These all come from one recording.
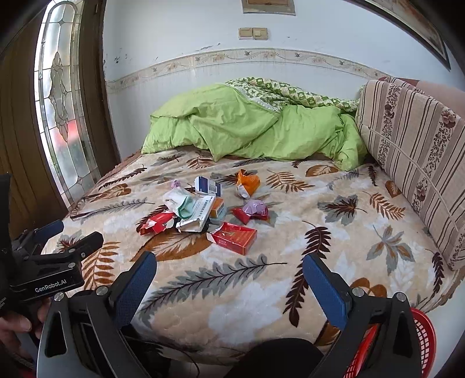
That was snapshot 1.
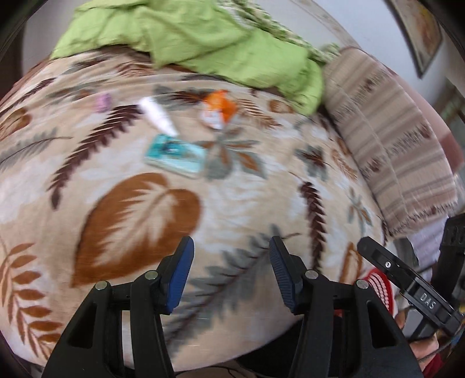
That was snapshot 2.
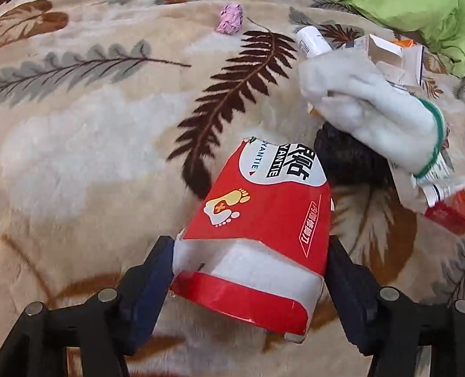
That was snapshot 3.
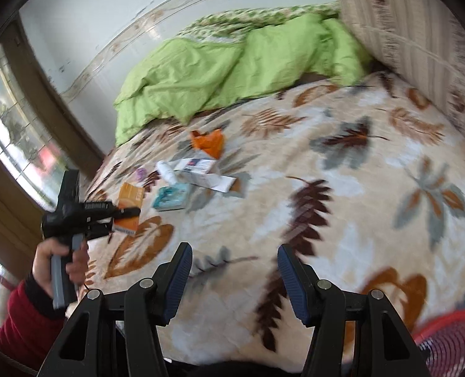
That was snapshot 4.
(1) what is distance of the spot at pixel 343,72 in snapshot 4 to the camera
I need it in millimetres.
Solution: approx. 399 millimetres
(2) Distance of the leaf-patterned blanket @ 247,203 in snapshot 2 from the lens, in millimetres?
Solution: approx. 255 millimetres
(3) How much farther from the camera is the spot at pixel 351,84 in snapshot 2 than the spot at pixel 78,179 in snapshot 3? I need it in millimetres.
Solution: 362 millimetres
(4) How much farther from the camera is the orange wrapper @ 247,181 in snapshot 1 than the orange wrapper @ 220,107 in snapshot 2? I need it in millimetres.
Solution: 183 millimetres
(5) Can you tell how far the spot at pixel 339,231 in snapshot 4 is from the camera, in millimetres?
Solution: approx. 192 millimetres
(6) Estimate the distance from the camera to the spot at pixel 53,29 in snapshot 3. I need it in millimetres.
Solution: approx. 193 millimetres
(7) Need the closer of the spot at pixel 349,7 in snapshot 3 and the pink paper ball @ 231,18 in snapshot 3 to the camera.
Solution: the pink paper ball @ 231,18 in snapshot 3
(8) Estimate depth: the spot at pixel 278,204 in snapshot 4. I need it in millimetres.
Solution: approx. 259 millimetres
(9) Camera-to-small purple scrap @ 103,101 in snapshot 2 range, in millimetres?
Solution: approx. 216 millimetres
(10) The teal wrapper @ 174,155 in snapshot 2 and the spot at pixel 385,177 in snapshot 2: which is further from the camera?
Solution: the spot at pixel 385,177 in snapshot 2
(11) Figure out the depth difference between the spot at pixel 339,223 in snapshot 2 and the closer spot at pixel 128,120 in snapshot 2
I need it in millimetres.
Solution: approx. 72 millimetres
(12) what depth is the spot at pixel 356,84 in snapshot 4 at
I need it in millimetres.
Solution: approx. 401 millimetres
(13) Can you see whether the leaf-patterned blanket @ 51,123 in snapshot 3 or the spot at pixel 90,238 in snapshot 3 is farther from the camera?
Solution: the leaf-patterned blanket @ 51,123 in snapshot 3
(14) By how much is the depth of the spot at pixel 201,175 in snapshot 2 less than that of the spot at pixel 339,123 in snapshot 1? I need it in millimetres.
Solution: 405 millimetres
